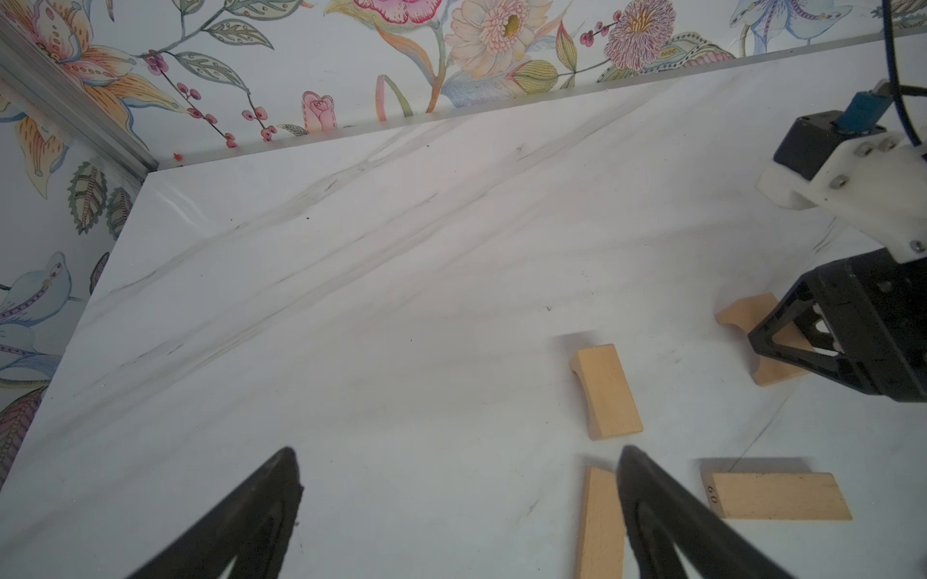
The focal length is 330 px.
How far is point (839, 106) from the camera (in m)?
0.382
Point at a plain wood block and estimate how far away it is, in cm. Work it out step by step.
Pixel: (596, 365)
Opposite edges: (586, 397), (628, 385)
Apparent span = √((628 − 586)² + (397 − 385)²) = 44 px
True span ≈ 3.2 cm
Distance = focal length × true span ÷ apparent span = 330 × 3.2 ÷ 44 = 24.0 cm
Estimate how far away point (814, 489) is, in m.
0.213
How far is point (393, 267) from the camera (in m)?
0.341
